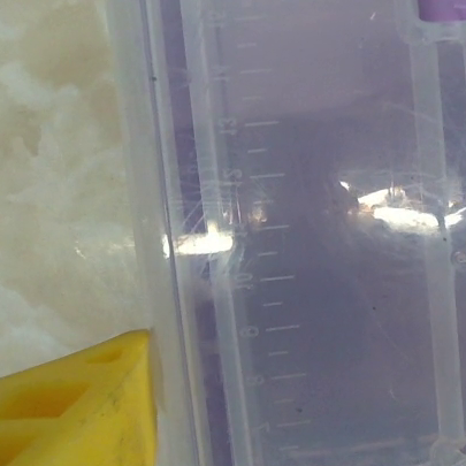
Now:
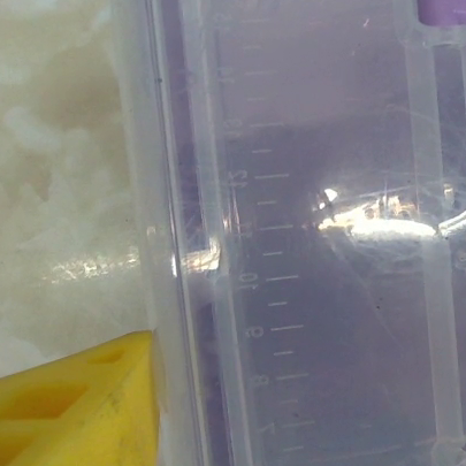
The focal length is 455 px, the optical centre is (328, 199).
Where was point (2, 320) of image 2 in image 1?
out of view
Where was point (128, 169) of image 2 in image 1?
[115, 128]
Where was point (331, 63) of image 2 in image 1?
[324, 26]
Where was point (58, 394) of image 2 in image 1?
on the gripper
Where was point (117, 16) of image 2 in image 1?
out of view
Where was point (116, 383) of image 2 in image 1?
on the gripper
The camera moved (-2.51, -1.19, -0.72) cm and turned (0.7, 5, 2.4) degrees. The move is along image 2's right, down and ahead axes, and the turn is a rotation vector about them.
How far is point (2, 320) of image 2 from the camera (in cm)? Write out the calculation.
In image 1: out of view, so can't triangulate
Depth by eye: about 19.3 cm
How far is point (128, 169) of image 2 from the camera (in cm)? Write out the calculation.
In image 1: (115, 128)
Lens distortion: small
Without the rotation = (115, 128) rotated by (-0.7, -5, -2.4) degrees = (62, 141)
Disparity in x = 62 - 128 = -66 px
Pixels from centre = 62 - 328 = -266 px
Depth = (focal length * move right - pixels from centre * move ahead) / disparity = (455 * (-2.51) - (-266) * (-0.72)) / (-66) = (-1142.05 - 191.52) / (-66) = -1333.57 / (-66) = 20.2 cm
